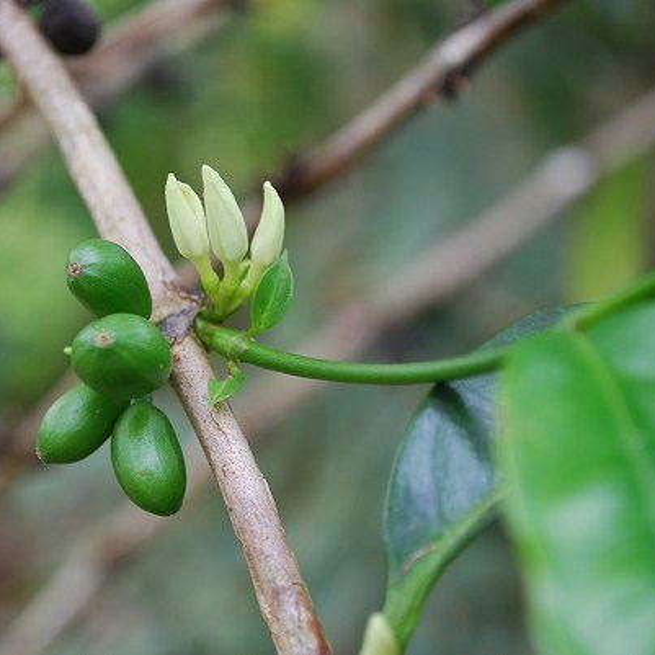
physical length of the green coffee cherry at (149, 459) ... 0.5 inches
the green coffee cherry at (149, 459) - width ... 0.3 inches
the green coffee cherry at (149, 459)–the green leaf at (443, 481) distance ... 1.4 inches
